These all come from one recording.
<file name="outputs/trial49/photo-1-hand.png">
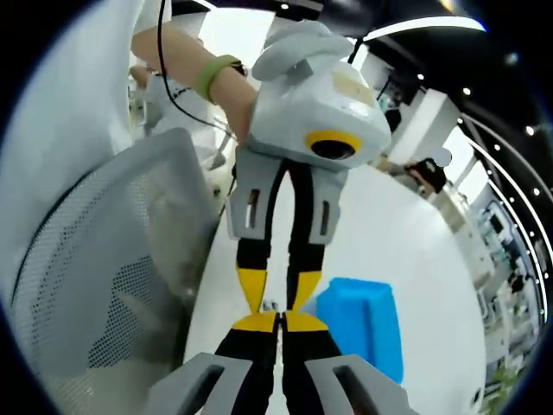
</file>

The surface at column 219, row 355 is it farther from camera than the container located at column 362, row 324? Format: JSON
{"value": false}
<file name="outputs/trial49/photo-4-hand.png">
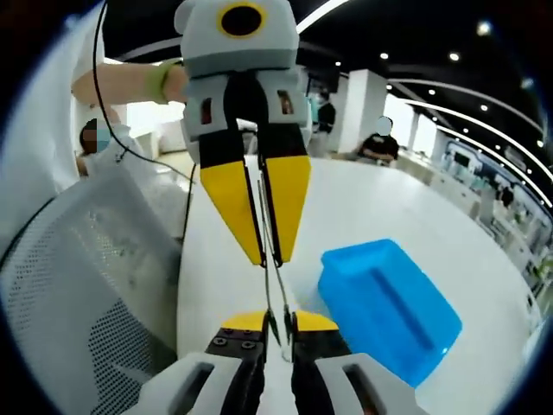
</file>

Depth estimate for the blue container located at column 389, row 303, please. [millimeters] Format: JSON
{"value_mm": 191}
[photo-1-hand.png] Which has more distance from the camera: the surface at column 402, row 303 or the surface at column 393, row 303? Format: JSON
{"value": "surface at column 402, row 303"}
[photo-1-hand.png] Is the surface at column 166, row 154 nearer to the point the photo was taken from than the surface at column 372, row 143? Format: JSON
{"value": false}
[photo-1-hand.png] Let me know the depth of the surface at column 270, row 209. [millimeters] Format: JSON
{"value_mm": 130}
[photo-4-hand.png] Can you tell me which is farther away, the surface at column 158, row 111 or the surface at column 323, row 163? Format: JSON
{"value": "surface at column 158, row 111"}
